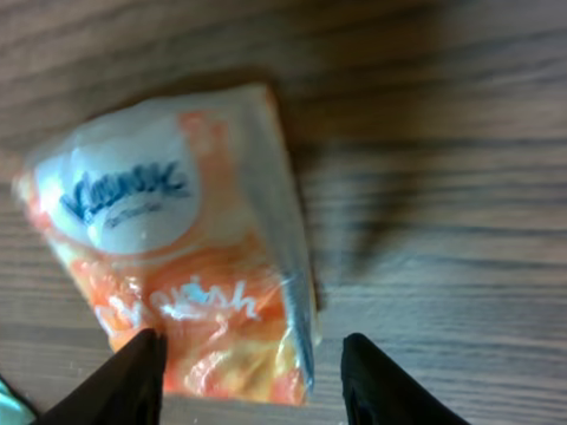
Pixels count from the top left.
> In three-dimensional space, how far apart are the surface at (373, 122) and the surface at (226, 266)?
About 4.6 cm
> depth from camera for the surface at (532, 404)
About 12.2 cm
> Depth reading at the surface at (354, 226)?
About 10.1 cm
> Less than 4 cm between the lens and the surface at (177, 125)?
No
